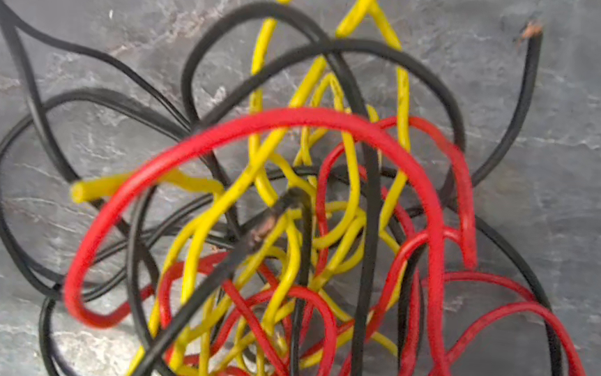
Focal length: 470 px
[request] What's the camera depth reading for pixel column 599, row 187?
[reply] approximately 0.156 m
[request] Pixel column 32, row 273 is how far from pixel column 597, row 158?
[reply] approximately 0.208 m
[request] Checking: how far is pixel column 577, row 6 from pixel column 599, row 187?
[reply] approximately 0.057 m
